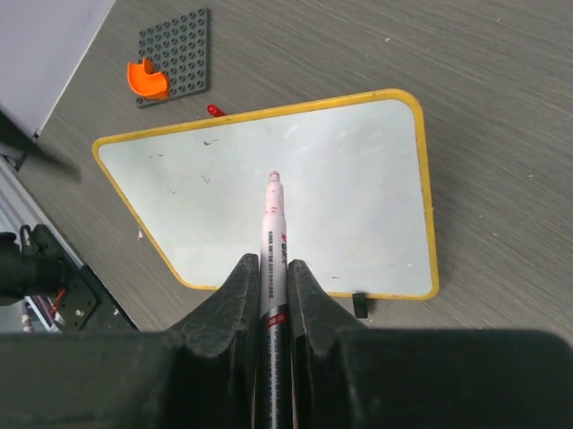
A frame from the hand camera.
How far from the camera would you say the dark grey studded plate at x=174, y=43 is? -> I'd say 57.3 centimetres.
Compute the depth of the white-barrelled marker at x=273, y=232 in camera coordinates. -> 14.8 centimetres from the camera.
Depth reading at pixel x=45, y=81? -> Roughly 71.9 centimetres.
